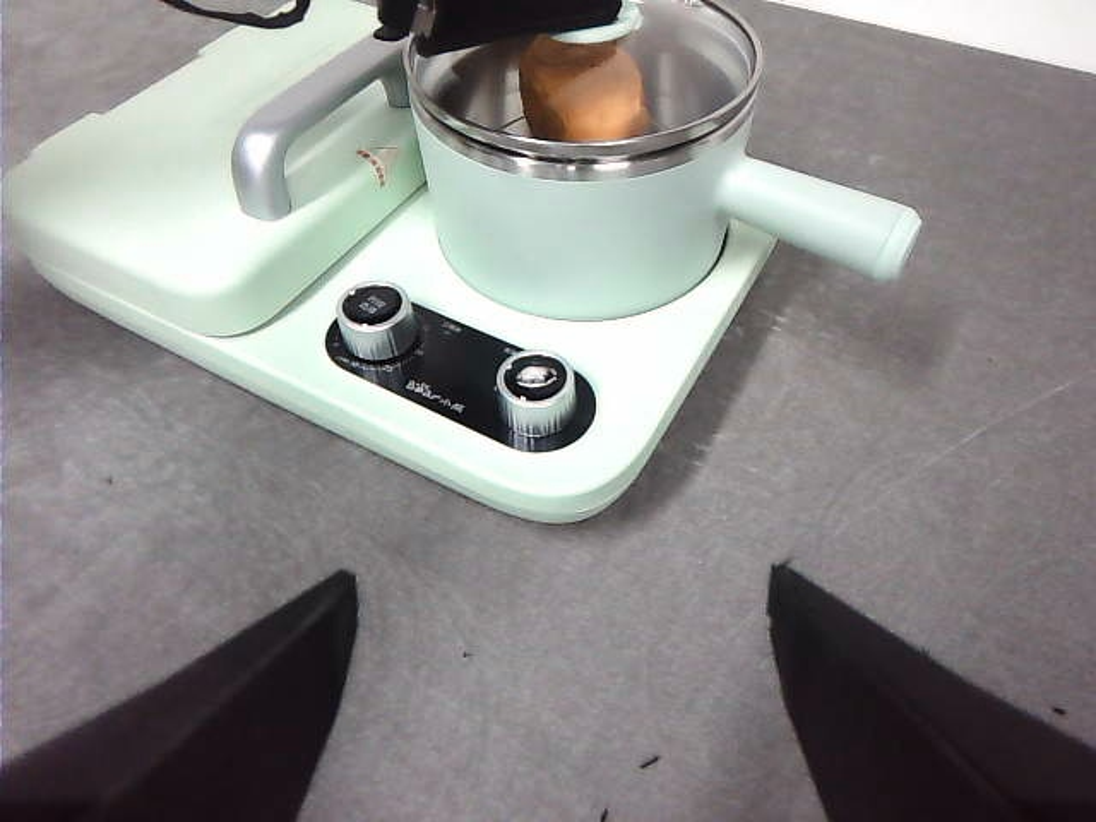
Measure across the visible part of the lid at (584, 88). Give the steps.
Real span ≈ 14.9 cm
Opposite edges: (438, 121), (759, 50)
Apparent span = √((759 - 438)² + (121 - 50)²) = 329 px
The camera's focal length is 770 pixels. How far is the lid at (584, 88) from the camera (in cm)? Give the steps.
Distance from the camera = focal length · real span / apparent span = 770 · 14.9 / 329 = 34.9 cm
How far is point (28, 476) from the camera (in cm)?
38.2
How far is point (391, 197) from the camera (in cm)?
40.7
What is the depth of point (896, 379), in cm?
41.7
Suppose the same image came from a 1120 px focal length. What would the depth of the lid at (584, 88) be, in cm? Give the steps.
Distance from the camera = focal length · real span / apparent span = 1120 · 14.9 / 329 = 50.7 cm
